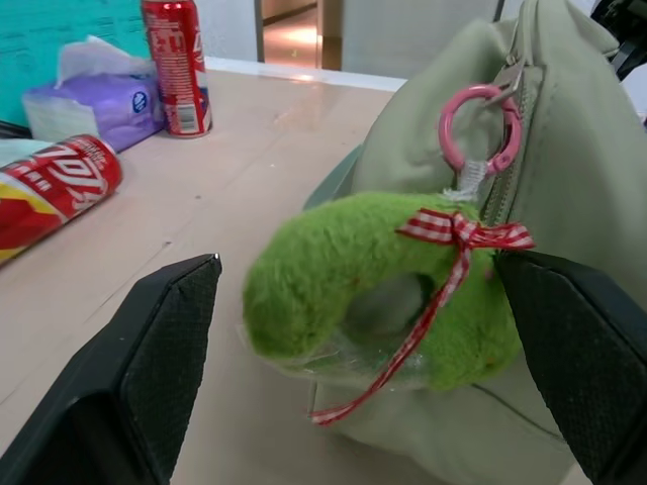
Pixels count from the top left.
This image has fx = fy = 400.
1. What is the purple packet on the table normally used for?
It holds tissues for wiping hands, faces or small spills.
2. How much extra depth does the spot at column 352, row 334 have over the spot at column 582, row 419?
about 3.7 cm
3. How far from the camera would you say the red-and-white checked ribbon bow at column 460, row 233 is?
about 9.0 cm
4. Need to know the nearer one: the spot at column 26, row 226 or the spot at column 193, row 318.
the spot at column 193, row 318
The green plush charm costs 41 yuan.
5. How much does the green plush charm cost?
The green plush charm costs 41 yuan.
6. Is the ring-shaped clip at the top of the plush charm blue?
No, the clip is pink.
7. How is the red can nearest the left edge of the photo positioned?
Lying on its side
